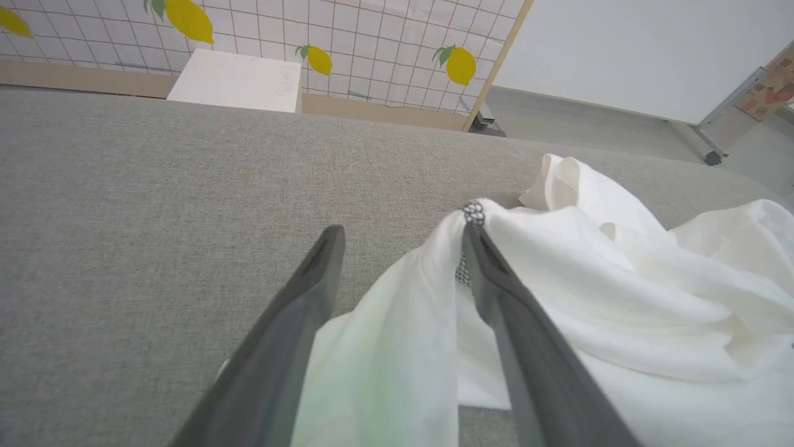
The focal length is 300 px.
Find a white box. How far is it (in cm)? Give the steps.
Position in the image: (236, 81)
Edges: (180, 74), (299, 87)
Size in pixels = √((299 − 180)² + (87 − 74)²) = 120 px
True size ≈ 22.4 cm
Depth = focal length × true size ÷ size in pixels = 300 × 22.4 ÷ 120 = 56.0 cm
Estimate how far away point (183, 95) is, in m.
0.536
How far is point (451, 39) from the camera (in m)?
0.677
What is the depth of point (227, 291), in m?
0.143
